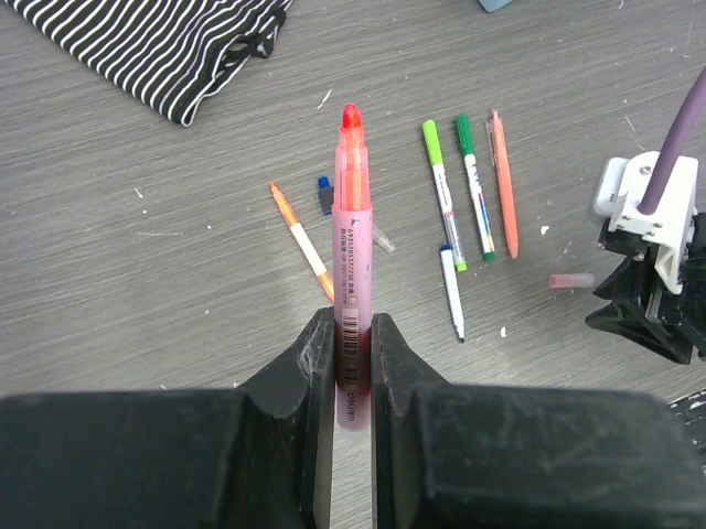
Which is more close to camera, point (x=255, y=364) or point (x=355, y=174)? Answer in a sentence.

Between point (x=255, y=364) and point (x=355, y=174), the one more in the foreground is point (x=355, y=174).

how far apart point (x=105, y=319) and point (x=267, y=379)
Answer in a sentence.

The segment joining point (x=105, y=319) and point (x=267, y=379) has a length of 324 mm.

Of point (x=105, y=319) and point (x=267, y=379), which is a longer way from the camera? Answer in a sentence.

For point (x=105, y=319) versus point (x=267, y=379), the deeper object is point (x=105, y=319).

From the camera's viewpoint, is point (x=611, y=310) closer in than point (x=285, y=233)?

Yep.

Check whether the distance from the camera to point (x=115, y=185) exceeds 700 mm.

Nope.

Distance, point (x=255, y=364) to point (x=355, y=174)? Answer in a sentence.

The Euclidean distance from point (x=255, y=364) to point (x=355, y=174) measures 285 mm.

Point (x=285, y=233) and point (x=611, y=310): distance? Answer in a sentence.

Taking depth into account, point (x=285, y=233) and point (x=611, y=310) are 270 mm apart.

